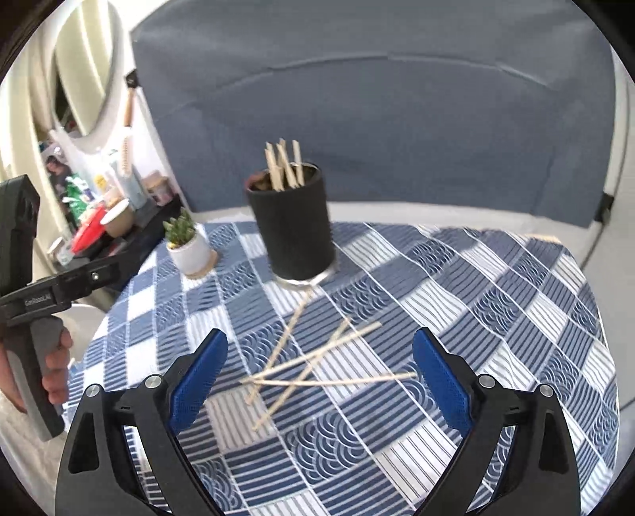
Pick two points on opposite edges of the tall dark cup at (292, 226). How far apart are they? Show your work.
Real size: about 9.6 cm
Opposite edges: (260, 233), (328, 219)
Size in the image = sqrt((328 - 260)^2 + (233 - 219)^2) = 69 px
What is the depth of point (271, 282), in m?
0.40
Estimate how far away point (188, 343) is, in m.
0.33
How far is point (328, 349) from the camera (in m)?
0.30
